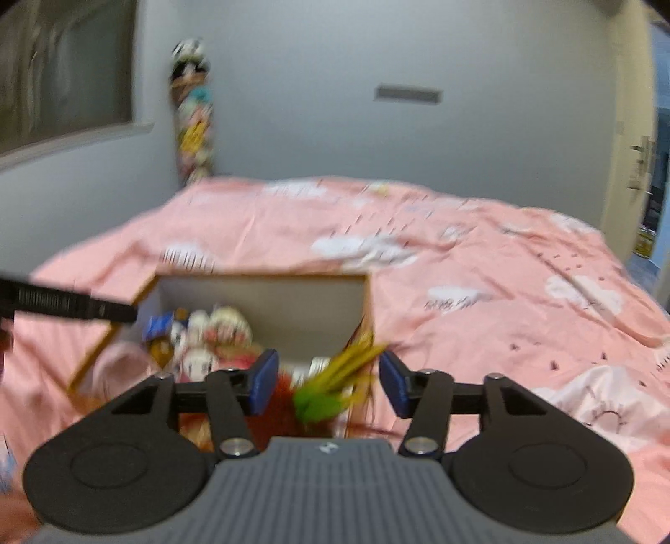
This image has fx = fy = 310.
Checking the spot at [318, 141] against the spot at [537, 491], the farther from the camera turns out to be the spot at [318, 141].
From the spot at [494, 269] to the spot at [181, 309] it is 59 centimetres.
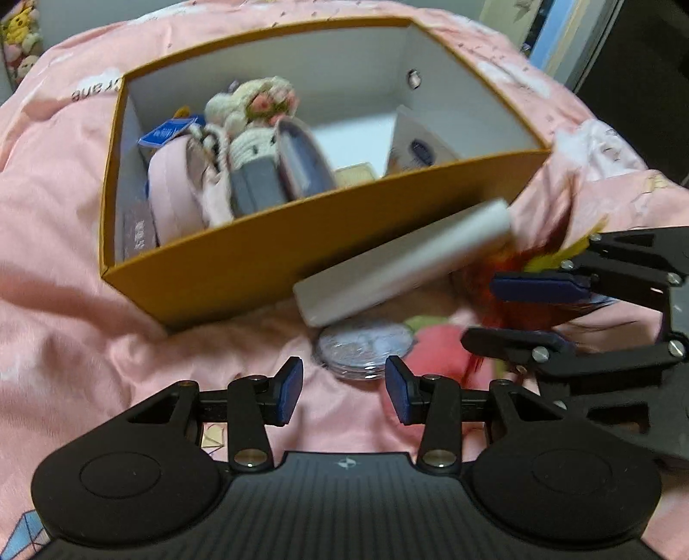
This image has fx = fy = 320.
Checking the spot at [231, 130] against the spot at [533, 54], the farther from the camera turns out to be the spot at [533, 54].
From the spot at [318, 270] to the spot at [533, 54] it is 273 centimetres.
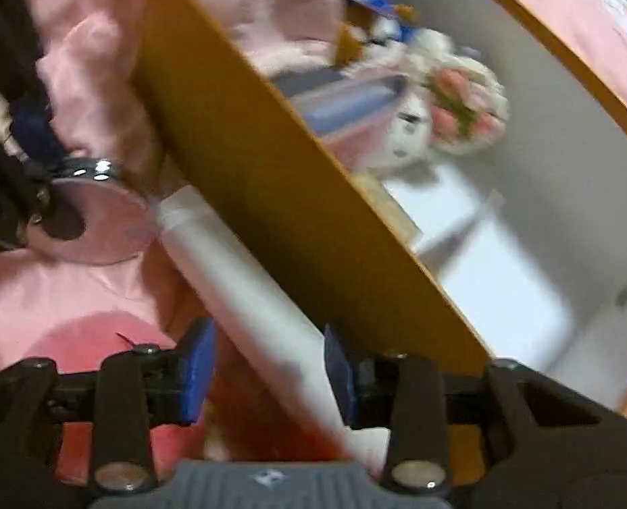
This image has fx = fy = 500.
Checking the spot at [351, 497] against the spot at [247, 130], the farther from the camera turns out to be the spot at [247, 130].
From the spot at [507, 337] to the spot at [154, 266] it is 20 centimetres.
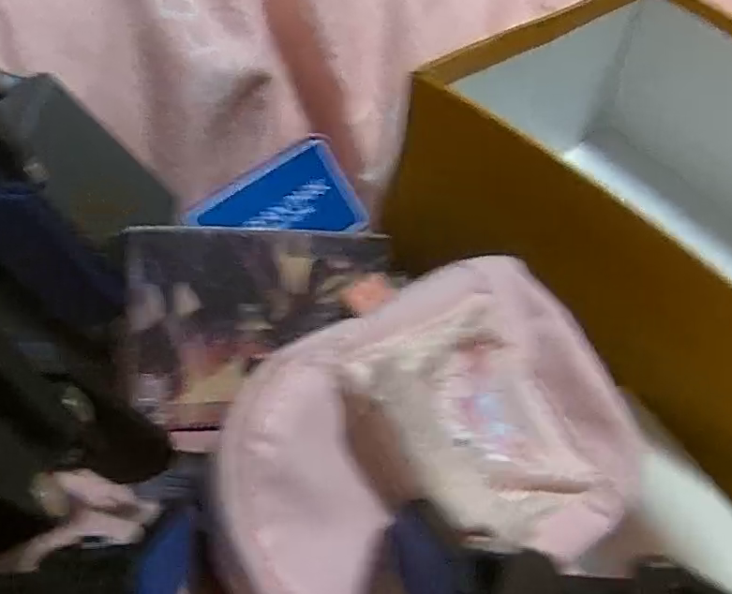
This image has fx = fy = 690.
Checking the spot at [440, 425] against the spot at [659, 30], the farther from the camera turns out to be the spot at [659, 30].
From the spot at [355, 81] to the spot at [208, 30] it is 7 centimetres.
